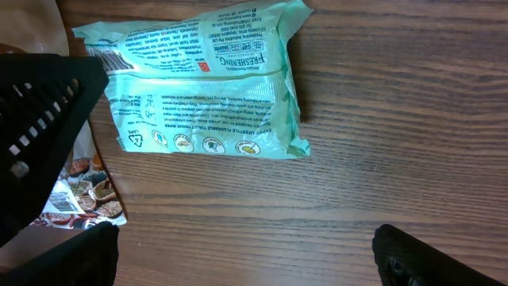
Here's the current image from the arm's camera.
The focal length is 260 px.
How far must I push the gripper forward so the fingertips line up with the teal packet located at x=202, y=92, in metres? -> 0.054 m
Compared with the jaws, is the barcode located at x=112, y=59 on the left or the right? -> Left
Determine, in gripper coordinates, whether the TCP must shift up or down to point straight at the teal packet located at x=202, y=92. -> Up
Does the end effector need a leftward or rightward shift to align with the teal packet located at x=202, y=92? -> Left
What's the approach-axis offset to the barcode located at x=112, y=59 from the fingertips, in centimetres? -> 7.1 cm
